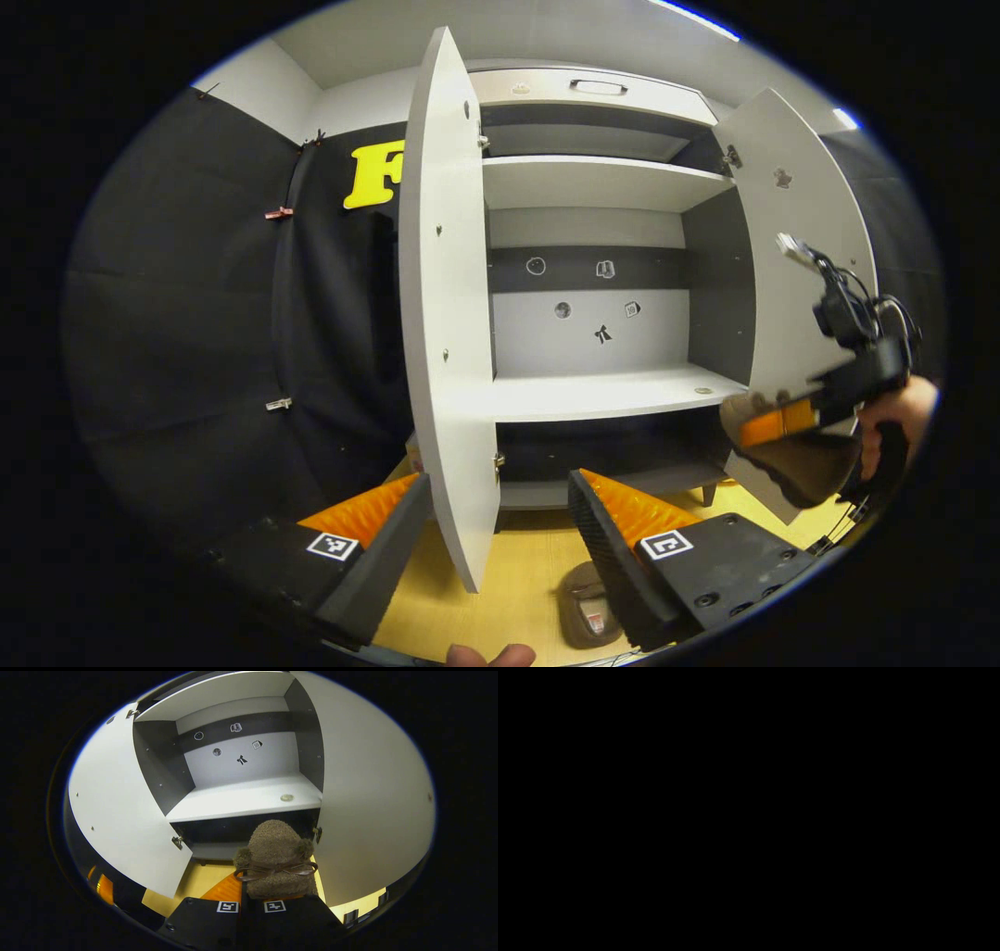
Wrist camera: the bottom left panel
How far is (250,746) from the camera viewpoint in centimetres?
44.5

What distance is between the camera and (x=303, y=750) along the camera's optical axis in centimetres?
35.7

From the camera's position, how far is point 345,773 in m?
0.147

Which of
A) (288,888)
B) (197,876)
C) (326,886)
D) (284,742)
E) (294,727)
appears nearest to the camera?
(288,888)

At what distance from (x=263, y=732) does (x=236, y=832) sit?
0.487 metres

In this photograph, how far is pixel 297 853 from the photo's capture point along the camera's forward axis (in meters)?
0.122

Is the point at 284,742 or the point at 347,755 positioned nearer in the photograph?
the point at 347,755

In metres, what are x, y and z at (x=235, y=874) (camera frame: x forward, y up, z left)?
(0.109, -0.068, 0.015)

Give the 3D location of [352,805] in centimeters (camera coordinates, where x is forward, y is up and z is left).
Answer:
(14.7, 1.5, -16.0)

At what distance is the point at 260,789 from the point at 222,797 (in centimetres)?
12.4

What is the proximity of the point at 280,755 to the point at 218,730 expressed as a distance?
290mm

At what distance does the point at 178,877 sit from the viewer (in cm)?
32.7

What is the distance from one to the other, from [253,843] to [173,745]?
0.544 m

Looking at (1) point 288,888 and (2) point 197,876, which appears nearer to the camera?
(1) point 288,888

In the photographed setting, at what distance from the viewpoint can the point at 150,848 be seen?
0.253 metres

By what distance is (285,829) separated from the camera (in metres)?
0.163

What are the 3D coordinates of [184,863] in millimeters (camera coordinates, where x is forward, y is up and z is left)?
(380, -205, 240)

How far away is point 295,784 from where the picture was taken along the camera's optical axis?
38.2 centimetres

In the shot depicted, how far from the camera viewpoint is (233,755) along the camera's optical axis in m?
0.475

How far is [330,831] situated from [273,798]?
0.178 m

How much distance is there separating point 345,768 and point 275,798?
20.7cm

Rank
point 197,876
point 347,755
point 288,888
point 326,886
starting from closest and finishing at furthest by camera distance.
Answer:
point 288,888 < point 347,755 < point 326,886 < point 197,876

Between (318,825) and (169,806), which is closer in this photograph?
(318,825)
